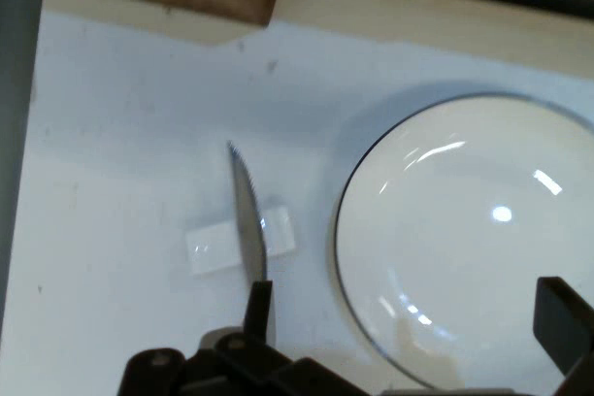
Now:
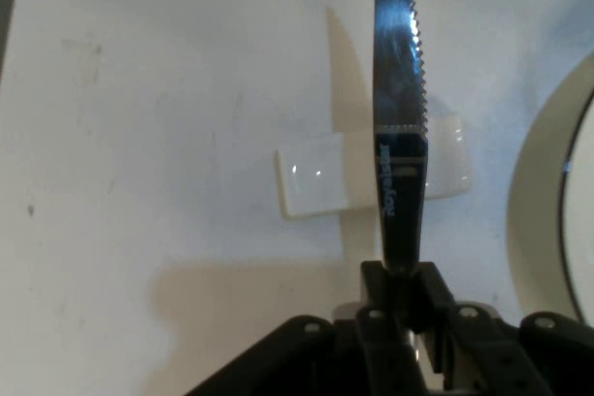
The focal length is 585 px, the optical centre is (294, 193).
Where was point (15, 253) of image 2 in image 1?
[31, 317]
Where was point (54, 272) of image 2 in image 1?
[56, 326]
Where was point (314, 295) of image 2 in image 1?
[216, 324]
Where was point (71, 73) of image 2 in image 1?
[60, 201]
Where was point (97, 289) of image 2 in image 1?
[83, 335]
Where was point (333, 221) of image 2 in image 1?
[224, 276]
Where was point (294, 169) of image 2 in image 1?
[196, 249]
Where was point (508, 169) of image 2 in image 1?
[322, 234]
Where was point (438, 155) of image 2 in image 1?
[276, 231]
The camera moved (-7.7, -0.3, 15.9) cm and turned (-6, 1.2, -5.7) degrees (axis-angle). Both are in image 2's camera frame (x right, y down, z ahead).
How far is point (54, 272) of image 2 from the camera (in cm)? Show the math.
Match in image 1: (56, 326)
Lens distortion: small
Corrected for the turn = (56, 326) rotated by (6, -1.2, 5.7) degrees = (37, 239)
Shift in y = 239 - 272 = -33 px
Pixels from centre = 239 - 193 = 46 px
Depth = (focal length · move down - pixels from centre · move ahead) / shift = (585 · (-0.3) - 46 · 15.9) / (-33) = (-175.5 - 731.4) / (-33) = -906.9 / (-33) = 27.5 cm
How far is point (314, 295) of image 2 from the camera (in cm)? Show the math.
Match in image 1: (216, 324)
Lens distortion: small
Corrected for the turn = (216, 324) rotated by (6, -1.2, 5.7) degrees = (195, 253)
Shift in x = 195 - 314 = -119 px
Pixels from centre = 195 - 294 = -99 px
Depth = (focal length · move right - pixels from centre · move ahead) / shift = (585 · (-7.7) - (-99) · 15.9) / (-119) = (-4504.5 - (-1574.1)) / (-119) = -2930.4 / (-119) = 24.6 cm
